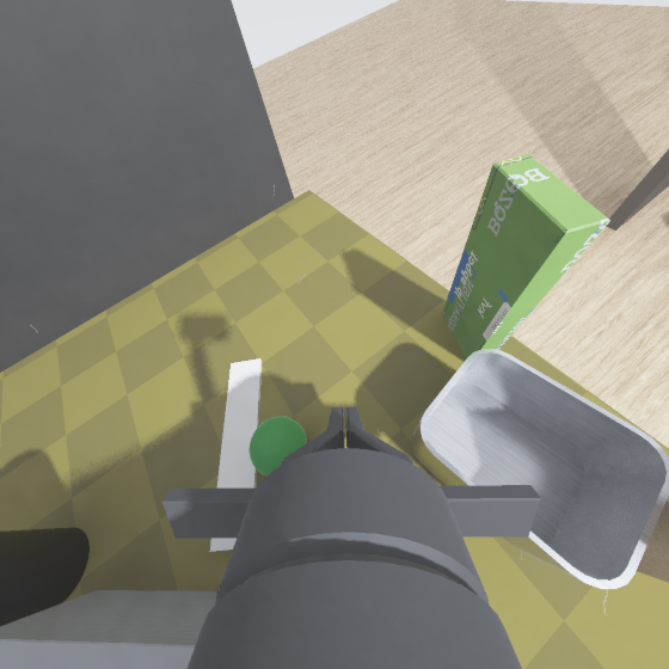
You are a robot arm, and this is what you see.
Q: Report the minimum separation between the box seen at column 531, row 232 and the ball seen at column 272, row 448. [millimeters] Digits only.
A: 137
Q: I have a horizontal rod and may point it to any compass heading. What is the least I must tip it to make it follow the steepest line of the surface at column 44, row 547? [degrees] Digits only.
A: 85
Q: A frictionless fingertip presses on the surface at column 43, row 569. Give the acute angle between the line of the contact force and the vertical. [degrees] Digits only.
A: 85
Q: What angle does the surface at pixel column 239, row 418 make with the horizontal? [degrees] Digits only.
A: 0
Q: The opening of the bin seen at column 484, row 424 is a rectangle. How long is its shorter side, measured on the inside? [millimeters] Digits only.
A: 68
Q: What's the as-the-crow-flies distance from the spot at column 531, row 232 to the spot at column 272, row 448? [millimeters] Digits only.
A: 177
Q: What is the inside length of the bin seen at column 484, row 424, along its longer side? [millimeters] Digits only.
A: 89
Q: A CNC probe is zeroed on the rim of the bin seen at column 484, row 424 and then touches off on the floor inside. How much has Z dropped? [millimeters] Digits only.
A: 54
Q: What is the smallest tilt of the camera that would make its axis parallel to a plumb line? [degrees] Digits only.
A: 31
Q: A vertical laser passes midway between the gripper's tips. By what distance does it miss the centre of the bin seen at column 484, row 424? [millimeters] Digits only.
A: 95
